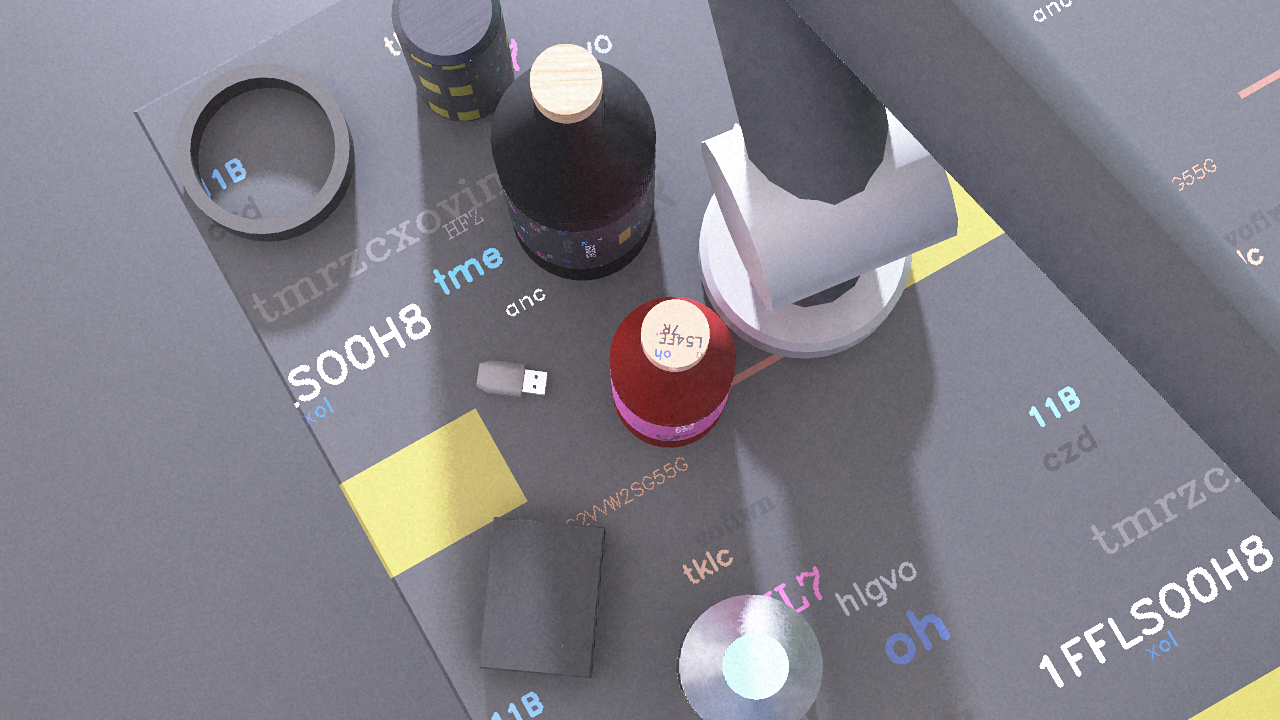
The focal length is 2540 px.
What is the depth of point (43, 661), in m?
2.083
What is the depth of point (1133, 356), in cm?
106.6
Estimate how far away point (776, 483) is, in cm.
133.1
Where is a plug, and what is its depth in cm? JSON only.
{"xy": [510, 379], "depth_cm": 132.9}
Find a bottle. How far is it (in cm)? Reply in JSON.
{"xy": [671, 371], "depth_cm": 112.2}
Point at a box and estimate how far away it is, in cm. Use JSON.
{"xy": [542, 597], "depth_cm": 129.1}
